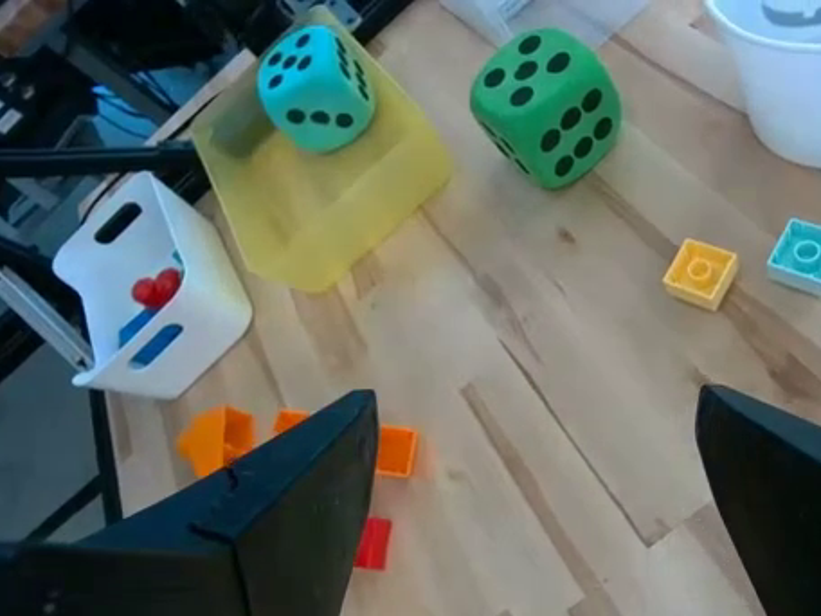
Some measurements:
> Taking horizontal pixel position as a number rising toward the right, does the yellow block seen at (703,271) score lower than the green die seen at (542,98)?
no
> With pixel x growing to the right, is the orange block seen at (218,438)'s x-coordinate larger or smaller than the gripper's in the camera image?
smaller
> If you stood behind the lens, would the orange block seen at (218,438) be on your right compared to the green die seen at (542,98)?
no
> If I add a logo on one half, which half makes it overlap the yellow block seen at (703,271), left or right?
right
